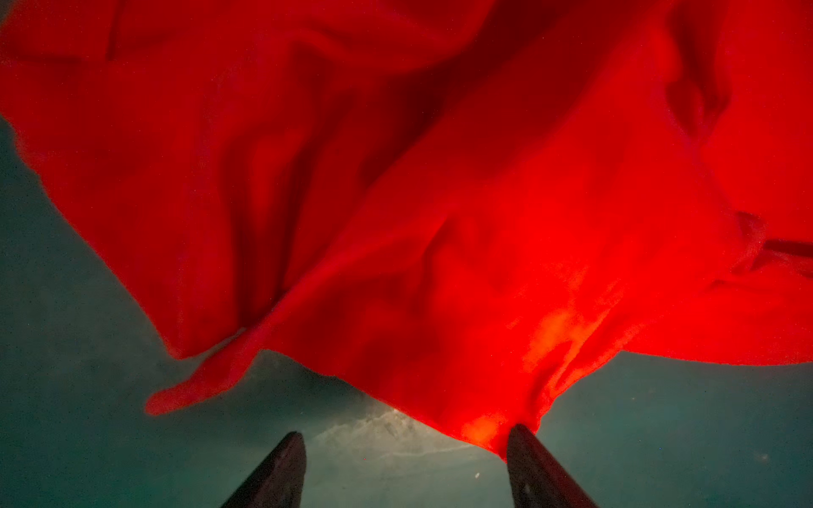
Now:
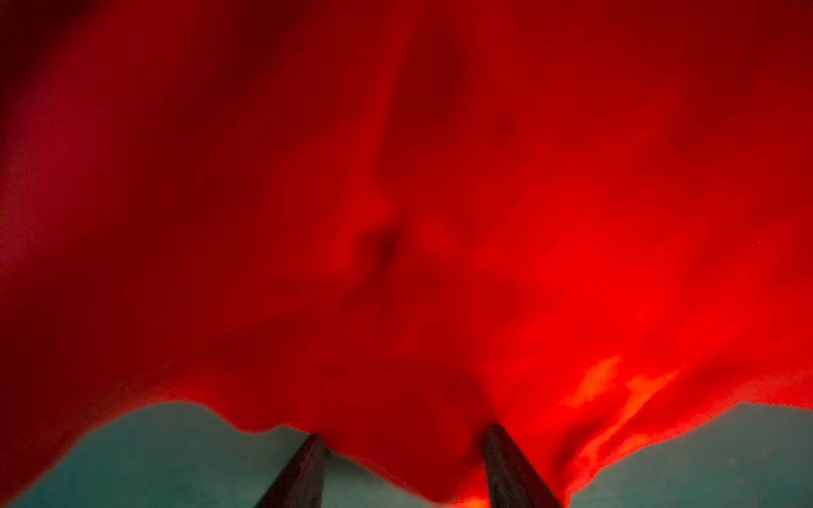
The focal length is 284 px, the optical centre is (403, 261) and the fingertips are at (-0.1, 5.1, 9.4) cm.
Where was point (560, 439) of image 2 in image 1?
[533, 377]
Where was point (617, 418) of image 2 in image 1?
[566, 359]
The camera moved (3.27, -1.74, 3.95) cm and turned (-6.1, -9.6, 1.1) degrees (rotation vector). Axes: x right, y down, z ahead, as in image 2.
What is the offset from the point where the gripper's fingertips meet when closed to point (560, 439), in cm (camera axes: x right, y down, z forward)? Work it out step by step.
Match in image 1: (533, 377)
Lens distortion: small
Corrected for the turn = (533, 377) rotated by (6.1, 9.6, -1.1) degrees = (592, 349)
Shift in y = 349 - 439 = -90 px
Pixels from centre = 349 - 261 = 88 px
Depth = (focal length * move down - pixels from centre * move ahead) / shift = (284 * (-1.74) - 88 * 3.95) / (-90) = (-494.16 - 347.6) / (-90) = -841.76 / (-90) = 9.4 cm
Right of the camera ~ 5.2 cm
Down from the camera ~ 5.5 cm
Offset = (right, down, depth) - fingertips = (5.2, 5.5, 9.4) - (-0.1, 5.1, 9.4) = (5.3, 0.4, 0.0) cm
Is that point where the fingertips would close? no
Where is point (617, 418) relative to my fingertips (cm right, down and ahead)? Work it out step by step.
Match in image 1: (566, 359)
Lens distortion: small
Corrected for the turn = (566, 359) rotated by (6.1, 9.6, -1.1) degrees = (632, 332)
Shift in y = 332 - 418 = -86 px
Pixels from centre = 332 - 261 = 71 px
Depth = (focal length * move down - pixels from centre * move ahead) / shift = (284 * (-1.74) - 71 * 3.95) / (-86) = (-494.16 - 280.45) / (-86) = -774.61 / (-86) = 9.0 cm
Right of the camera ~ 6.8 cm
Down from the camera ~ 4.6 cm
Offset = (right, down, depth) - fingertips = (6.8, 4.6, 9.0) - (-0.1, 5.1, 9.4) = (6.9, -0.5, -0.4) cm
Is that point where the fingertips would close? no
